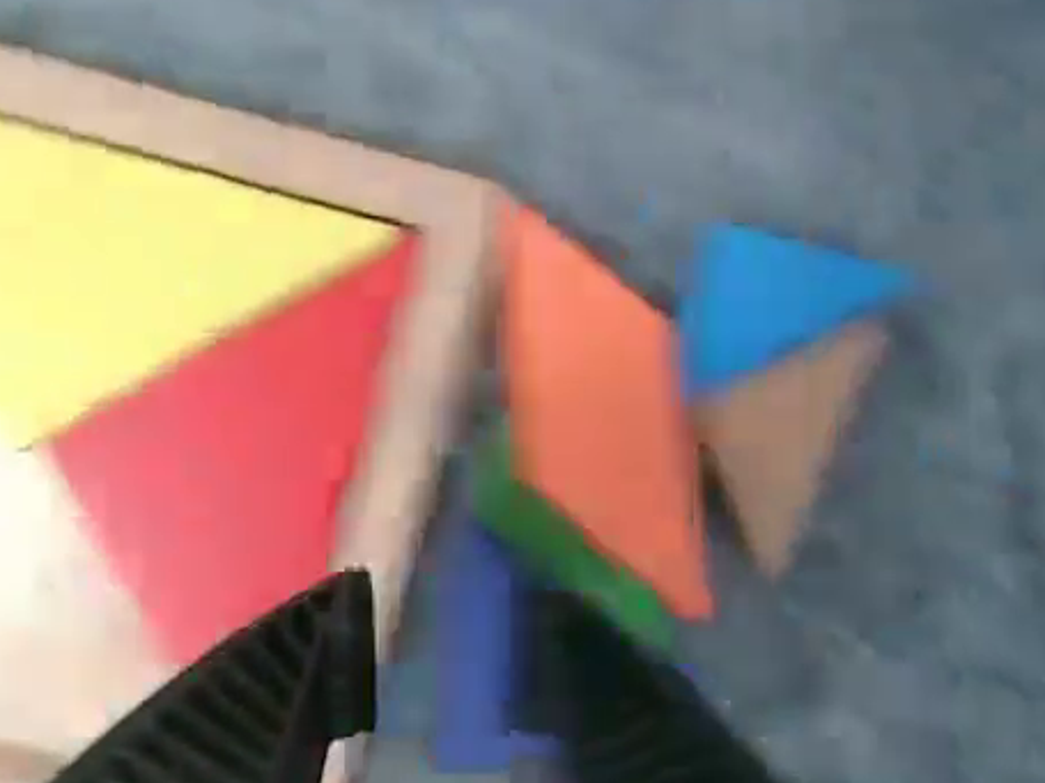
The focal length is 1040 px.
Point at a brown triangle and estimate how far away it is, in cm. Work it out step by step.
Position in the image: (770, 430)
Edges: (712, 399), (830, 452)
Size in the image = √((830 - 712)² + (452 - 399)²) = 129 px
True size ≈ 2.1 cm
Distance = focal length × true size / size in the image = 1040 × 2.1 / 129 = 16.9 cm
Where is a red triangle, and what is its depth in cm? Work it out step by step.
Position in the image: (210, 476)
Edges: (227, 337), (334, 524)
Size in the image = √((334 - 227)² + (524 - 337)²) = 215 px
True size ≈ 3.5 cm
Distance = focal length × true size / size in the image = 1040 × 3.5 / 215 = 16.9 cm
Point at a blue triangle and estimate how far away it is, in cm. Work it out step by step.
Position in the image: (770, 292)
Edges: (744, 228), (803, 345)
Size in the image = √((803 - 744)² + (345 - 228)²) = 131 px
True size ≈ 2.2 cm
Distance = focal length × true size / size in the image = 1040 × 2.2 / 131 = 17.5 cm
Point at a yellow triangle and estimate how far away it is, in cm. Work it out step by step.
Position in the image: (81, 260)
Edges: (12, 440), (95, 143)
Size in the image = √((95 - 12)² + (440 - 143)²) = 308 px
True size ≈ 4.9 cm
Distance = focal length × true size / size in the image = 1040 × 4.9 / 308 = 16.5 cm
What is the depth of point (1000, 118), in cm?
17.7
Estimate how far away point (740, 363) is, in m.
0.172
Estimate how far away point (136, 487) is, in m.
0.168
